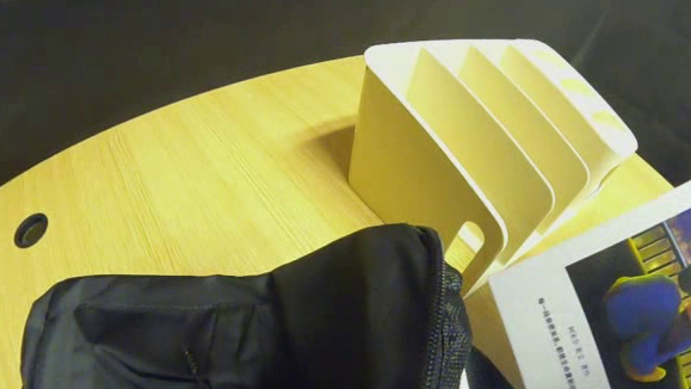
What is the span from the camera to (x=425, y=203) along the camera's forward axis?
13.30 inches

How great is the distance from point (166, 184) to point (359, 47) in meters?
0.420

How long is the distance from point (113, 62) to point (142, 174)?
0.578 ft

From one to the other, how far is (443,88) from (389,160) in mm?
104

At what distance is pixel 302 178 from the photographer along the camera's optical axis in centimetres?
45.3

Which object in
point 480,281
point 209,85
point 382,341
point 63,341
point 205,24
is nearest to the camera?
point 382,341

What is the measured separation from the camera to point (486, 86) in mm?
410

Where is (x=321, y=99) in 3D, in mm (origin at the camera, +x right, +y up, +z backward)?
(-39, 167, -572)

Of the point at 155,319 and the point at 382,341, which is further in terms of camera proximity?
the point at 155,319

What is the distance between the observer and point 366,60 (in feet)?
1.097

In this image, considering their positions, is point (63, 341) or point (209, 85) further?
point (209, 85)

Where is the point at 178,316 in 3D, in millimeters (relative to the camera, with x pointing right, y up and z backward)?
(-135, -101, -266)

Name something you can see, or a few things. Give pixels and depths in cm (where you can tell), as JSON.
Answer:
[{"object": "wooden table", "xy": [201, 184], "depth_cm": 43.4}, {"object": "blue picture cover", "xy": [665, 314]}, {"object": "black schoolbag", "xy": [164, 374], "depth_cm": 24.3}, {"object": "cream bookshelf", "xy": [480, 141], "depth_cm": 35.5}]

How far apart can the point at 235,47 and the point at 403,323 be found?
51.4 cm

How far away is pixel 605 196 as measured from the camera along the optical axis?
20.24 inches

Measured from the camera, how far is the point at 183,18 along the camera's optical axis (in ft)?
1.329

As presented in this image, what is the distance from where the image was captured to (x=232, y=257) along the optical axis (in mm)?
368

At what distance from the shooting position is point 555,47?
0.745 metres
